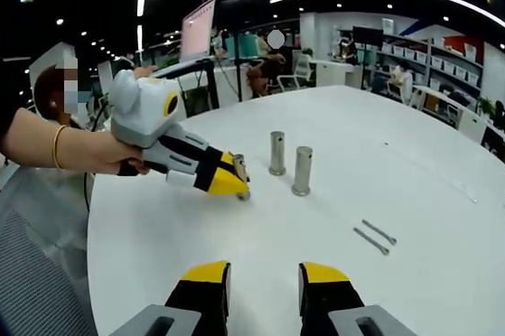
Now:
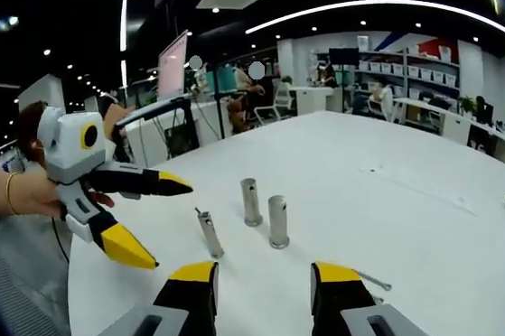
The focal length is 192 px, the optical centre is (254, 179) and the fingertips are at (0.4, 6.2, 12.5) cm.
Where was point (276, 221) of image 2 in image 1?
[301, 170]
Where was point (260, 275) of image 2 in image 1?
[283, 217]
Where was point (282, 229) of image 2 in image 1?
[305, 179]
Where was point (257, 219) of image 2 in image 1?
[281, 169]
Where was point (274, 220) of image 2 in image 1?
[299, 169]
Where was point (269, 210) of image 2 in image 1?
[296, 158]
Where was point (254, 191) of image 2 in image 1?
[282, 143]
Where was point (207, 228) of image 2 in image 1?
[240, 169]
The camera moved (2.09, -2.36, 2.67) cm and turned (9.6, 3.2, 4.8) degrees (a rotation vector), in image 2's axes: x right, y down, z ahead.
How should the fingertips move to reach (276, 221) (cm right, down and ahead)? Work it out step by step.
In image 1: (301, 170)
Lens distortion: too large to triangulate
Depth by eye ≈ 20.2 cm
Right of the camera = (x - centre x) · depth / focal length = (276 - 254) · 20.2 / 192 = 2.3 cm
Down from the camera = (y - centre y) · depth / focal length = (221 - 179) · 20.2 / 192 = 4.4 cm
From the fingertips = (right, down, depth) - fingertips = (2.3, 4.4, 20.2) - (0.4, 6.2, 12.5) = (1.9, -1.8, 7.7) cm
Between the fingers? no
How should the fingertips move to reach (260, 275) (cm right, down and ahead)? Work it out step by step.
In image 1: (283, 217)
Lens distortion: too large to triangulate
Depth by eye ≈ 18.8 cm
Right of the camera ≈ 0.6 cm
Down from the camera ≈ 10.3 cm
From the fingertips = (right, down, depth) - fingertips = (0.6, 10.3, 18.8) - (0.4, 6.2, 12.5) = (0.2, 4.1, 6.3) cm
Between the fingers? no
